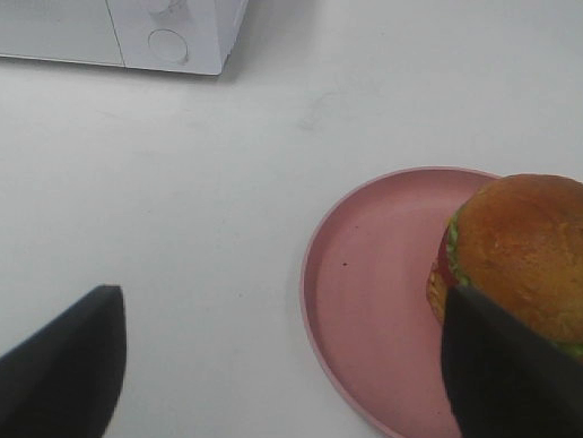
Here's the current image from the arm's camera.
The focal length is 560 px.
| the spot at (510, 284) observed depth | 30 cm |
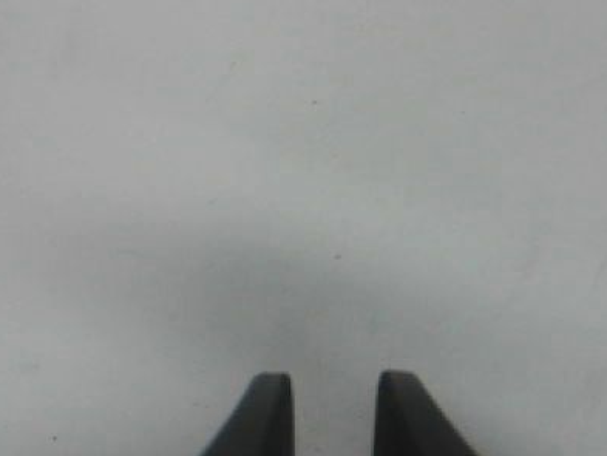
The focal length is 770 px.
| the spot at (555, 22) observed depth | 22 cm |
